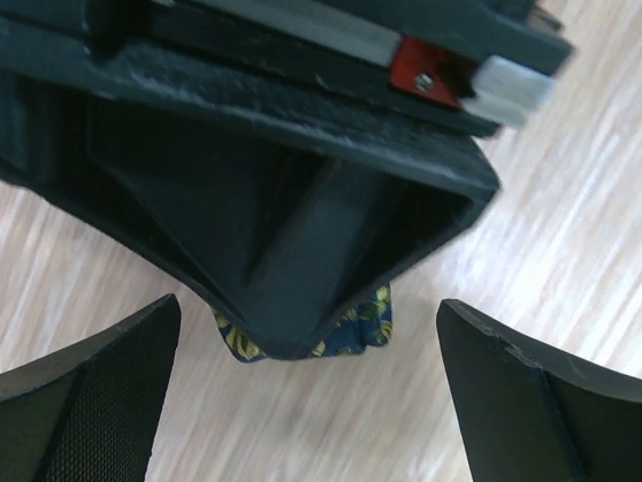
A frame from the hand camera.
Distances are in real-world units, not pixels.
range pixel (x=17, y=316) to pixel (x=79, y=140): 143 millimetres
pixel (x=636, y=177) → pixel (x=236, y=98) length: 159 millimetres
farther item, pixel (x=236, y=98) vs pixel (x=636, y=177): pixel (x=636, y=177)
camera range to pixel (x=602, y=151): 154 millimetres
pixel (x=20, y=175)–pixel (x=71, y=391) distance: 43 millimetres
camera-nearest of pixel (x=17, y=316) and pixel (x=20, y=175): pixel (x=20, y=175)
